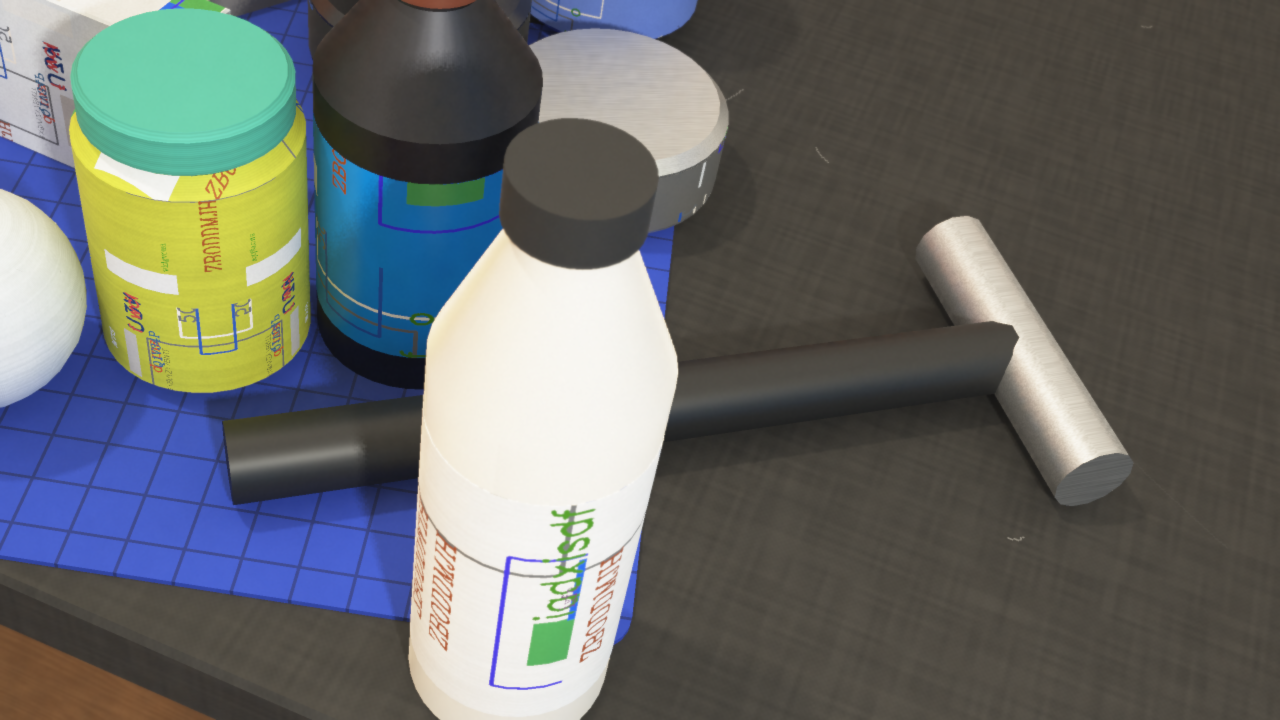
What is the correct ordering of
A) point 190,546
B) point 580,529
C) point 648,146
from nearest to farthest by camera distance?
point 580,529
point 190,546
point 648,146

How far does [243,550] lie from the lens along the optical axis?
1.403 ft

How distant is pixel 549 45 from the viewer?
55.3cm

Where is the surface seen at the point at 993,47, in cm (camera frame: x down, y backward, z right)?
(-13.8, -66.1, 15.6)

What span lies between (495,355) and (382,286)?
151 mm

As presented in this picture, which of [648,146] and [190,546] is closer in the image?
[190,546]

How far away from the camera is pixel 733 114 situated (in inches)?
23.68

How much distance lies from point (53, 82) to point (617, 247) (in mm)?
292

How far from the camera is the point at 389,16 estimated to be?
39.9 centimetres

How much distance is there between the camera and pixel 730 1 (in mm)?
656

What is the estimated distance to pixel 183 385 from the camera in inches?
17.86

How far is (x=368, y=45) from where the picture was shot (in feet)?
1.320

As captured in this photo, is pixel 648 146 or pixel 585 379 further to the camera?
pixel 648 146

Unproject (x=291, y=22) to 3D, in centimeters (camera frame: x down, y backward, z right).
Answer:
(-13.5, -59.7, -13.9)

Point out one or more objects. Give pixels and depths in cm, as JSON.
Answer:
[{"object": "hammer", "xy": [771, 392], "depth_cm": 46.9}]

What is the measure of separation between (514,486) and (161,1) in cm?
24.9

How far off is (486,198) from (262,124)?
0.215 ft

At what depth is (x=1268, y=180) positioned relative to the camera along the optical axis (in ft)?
2.047
